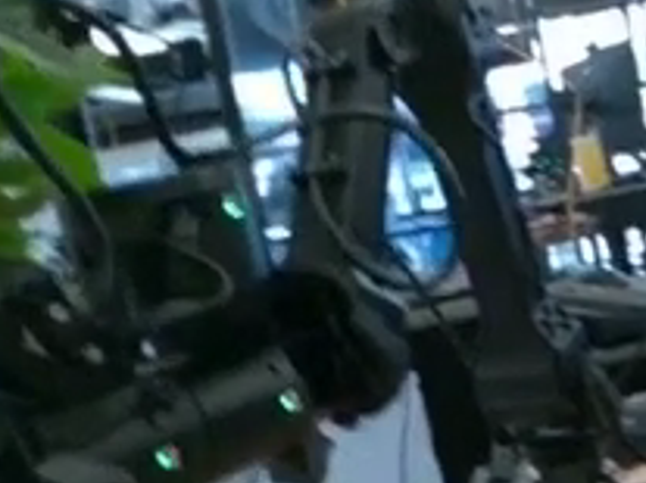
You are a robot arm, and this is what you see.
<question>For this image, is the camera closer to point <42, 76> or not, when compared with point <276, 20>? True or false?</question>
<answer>true</answer>
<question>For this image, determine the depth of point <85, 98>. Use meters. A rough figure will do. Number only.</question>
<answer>0.47</answer>
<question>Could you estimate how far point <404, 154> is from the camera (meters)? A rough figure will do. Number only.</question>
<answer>0.57</answer>
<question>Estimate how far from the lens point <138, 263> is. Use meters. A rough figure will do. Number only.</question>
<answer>0.42</answer>
